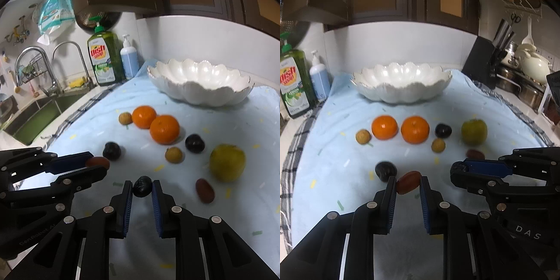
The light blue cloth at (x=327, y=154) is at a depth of 18 cm.
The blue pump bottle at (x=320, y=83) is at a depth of 30 cm.
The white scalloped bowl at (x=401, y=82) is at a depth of 42 cm.
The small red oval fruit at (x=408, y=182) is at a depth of 11 cm.
